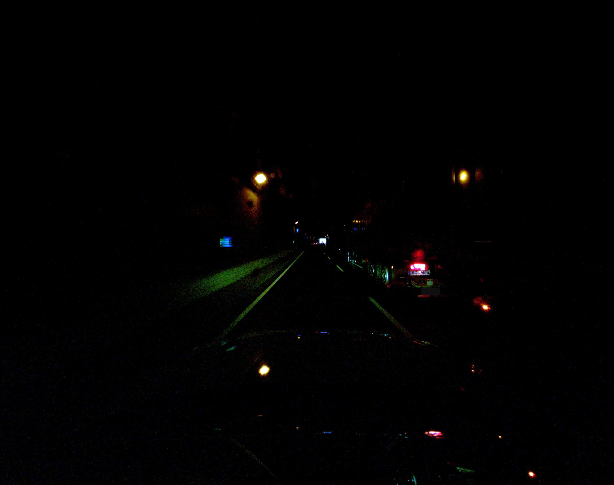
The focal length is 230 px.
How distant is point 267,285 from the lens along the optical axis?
8.30 meters

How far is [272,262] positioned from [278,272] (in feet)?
10.4

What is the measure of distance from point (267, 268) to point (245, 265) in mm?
3287

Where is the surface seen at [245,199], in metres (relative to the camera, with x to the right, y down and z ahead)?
(-2.61, -1.61, 9.15)

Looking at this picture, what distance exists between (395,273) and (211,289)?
5056 millimetres

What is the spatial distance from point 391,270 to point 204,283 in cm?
506

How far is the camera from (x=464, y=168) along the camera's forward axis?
127 inches

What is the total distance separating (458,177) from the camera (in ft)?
11.0

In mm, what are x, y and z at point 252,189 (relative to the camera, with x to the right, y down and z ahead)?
(-2611, -2278, 10245)

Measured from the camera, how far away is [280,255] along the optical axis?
61.3 feet

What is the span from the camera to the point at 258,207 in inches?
444

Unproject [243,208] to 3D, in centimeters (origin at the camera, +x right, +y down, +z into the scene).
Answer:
(-263, -125, 895)

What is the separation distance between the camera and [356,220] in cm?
1105

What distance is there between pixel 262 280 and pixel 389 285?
15.2 feet

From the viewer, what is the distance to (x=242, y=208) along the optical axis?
866cm

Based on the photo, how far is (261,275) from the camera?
9.63 m

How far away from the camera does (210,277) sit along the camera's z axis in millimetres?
6037

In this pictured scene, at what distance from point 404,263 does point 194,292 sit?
199 inches
